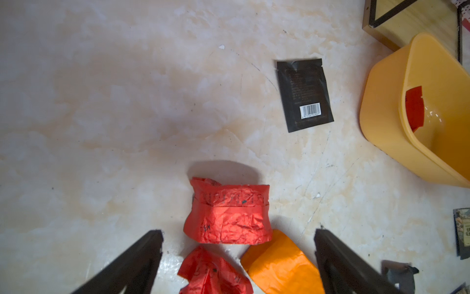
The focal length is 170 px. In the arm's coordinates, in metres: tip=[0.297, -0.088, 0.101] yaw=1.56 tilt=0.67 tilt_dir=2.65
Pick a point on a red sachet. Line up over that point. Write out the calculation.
Red sachet: pixel (227, 217)
Spot straight below the gripper: (213, 211)
Offset right in the picture ≈ 0.013 m
Offset up in the picture ≈ -0.007 m
Picture right, in the arm's axes = (cos(yaw), sin(yaw)) = (cos(1.56), sin(1.56)) = (0.011, 1.000)
Picture up, in the arm's axes = (-sin(yaw), cos(yaw)) = (-1.000, 0.011)
Move = offset right × picture right + offset up × picture up = 0.013 × (0.011, 1.000) + (-0.007) × (-1.000, 0.011) = (0.007, 0.013) m
Goal = tip + move = (0.297, -0.088) + (0.007, 0.013) = (0.304, -0.075) m
Length of the move = √(0.007² + 0.013²) = 0.015 m
Lined up before the move (within 0.02 m)? 0.015 < 0.02, so yes
